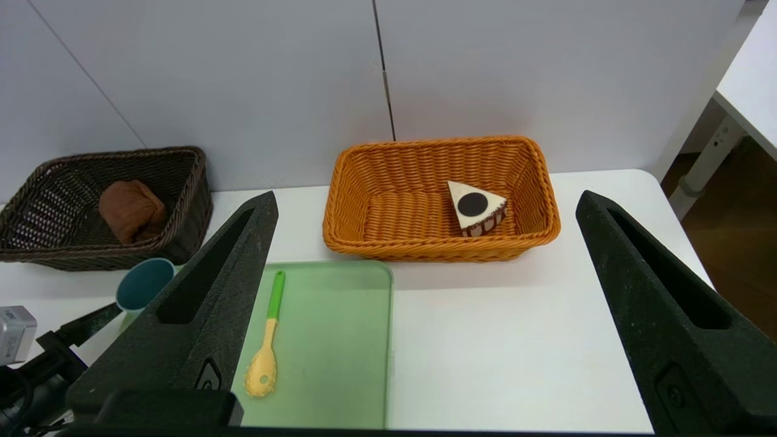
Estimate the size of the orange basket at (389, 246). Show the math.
Real size: about 30.0 cm
Opposite edges: (325, 208), (554, 195)
Size in pixels = sqrt((554 - 325)^2 + (208 - 195)^2) = 229 px
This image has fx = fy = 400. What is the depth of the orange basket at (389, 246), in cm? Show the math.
Distance from the camera = focal length * real size / size in pixels = 400 * 30.0 / 229 = 52.4 cm
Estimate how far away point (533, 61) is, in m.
0.494
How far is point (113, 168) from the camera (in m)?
0.654
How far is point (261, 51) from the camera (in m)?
0.497
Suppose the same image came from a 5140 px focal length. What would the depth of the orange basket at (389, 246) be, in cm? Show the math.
Distance from the camera = focal length * real size / size in pixels = 5140 * 30.0 / 229 = 673.4 cm
